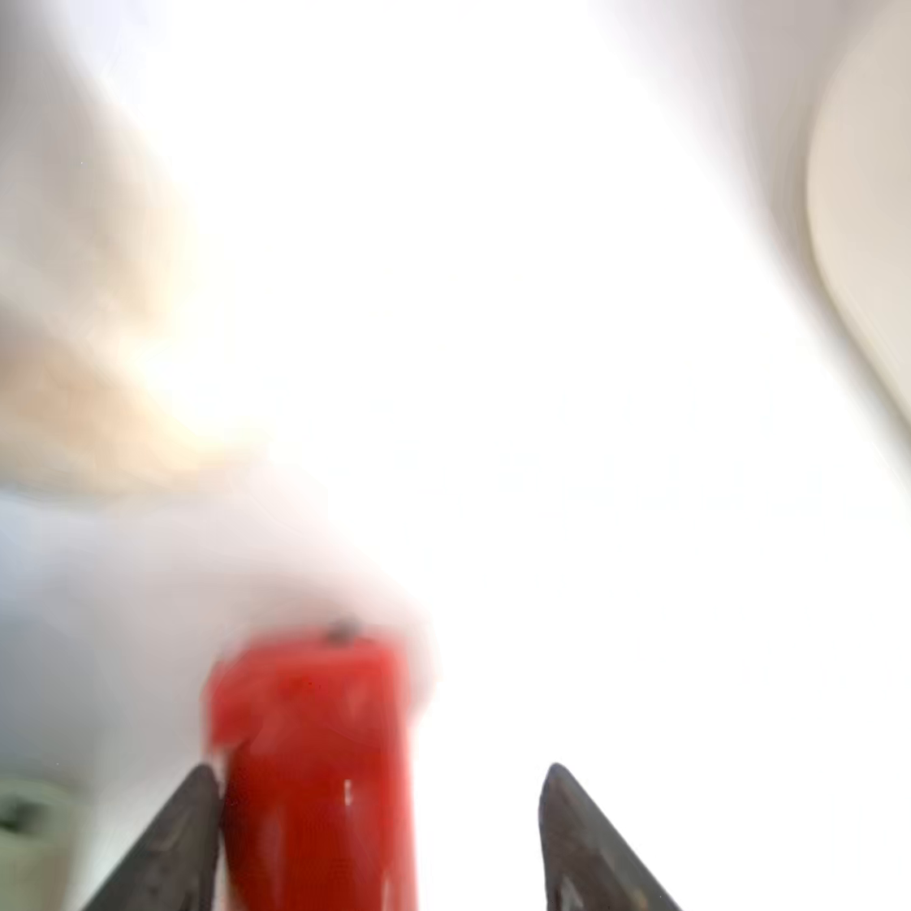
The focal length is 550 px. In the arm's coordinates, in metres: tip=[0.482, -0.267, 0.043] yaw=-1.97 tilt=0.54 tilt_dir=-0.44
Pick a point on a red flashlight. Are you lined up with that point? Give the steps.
Red flashlight: pixel (317, 802)
Spot straight below the gripper: (377, 785)
Error right in the picture ≈ -0.010 m
Error up in the picture ≈ 0.002 m
Picture right, in the arm's axes = (cos(yaw), sin(yaw)) = (cos(-1.97), sin(-1.97)) = (-0.389, -0.921)
Picture up, in the arm's axes = (-sin(yaw), cos(yaw)) = (0.921, -0.389)
Move = error right · picture right + error up · picture up = -0.010 · (-0.389, -0.921) + 0.002 · (0.921, -0.389) = (0.006, 0.008) m
Target = tip + move = (0.482, -0.267) + (0.006, 0.008) = (0.488, -0.259) m
Distance to move = √(0.006² + 0.008²) = 0.010 m
Lined up (within 0.02 m)? 0.010 < 0.02, so yes
